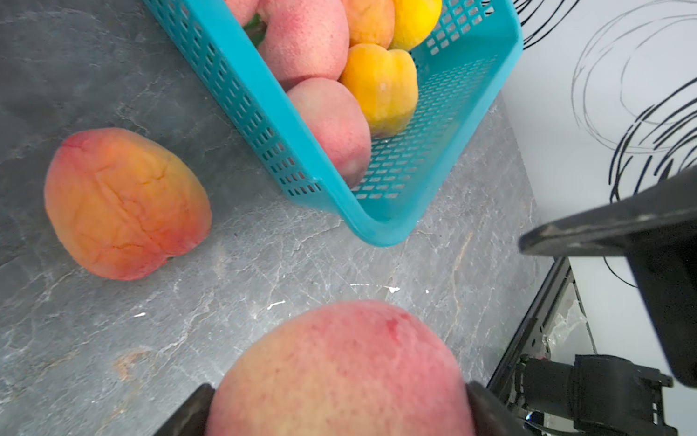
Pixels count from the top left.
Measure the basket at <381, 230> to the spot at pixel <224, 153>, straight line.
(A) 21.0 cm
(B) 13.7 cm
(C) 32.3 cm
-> B
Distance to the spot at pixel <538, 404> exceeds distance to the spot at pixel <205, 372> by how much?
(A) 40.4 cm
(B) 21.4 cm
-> B
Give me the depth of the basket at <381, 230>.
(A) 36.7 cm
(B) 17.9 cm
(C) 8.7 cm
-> B
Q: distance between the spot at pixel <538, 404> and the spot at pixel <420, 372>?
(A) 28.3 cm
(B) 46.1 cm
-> B
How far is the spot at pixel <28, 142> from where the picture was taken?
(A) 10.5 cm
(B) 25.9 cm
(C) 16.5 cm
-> C
